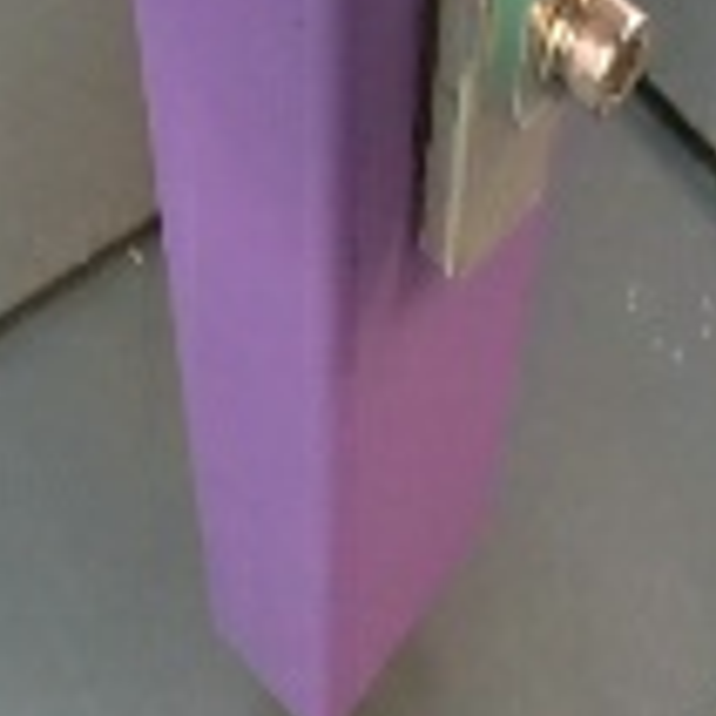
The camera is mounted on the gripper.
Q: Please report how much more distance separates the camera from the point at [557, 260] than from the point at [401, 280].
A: about 190 millimetres
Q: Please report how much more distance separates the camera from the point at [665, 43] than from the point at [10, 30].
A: about 61 millimetres
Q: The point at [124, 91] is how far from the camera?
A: about 348 millimetres
